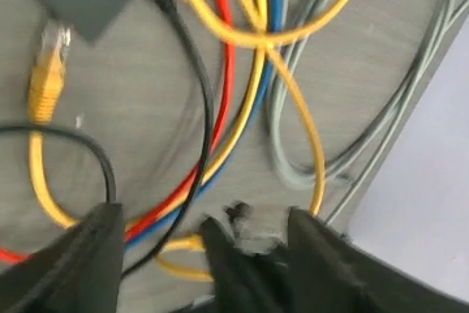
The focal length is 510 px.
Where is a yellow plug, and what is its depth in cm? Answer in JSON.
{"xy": [48, 71], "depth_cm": 22.3}
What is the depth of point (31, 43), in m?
0.224
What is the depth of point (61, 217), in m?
0.286
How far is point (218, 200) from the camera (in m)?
0.419
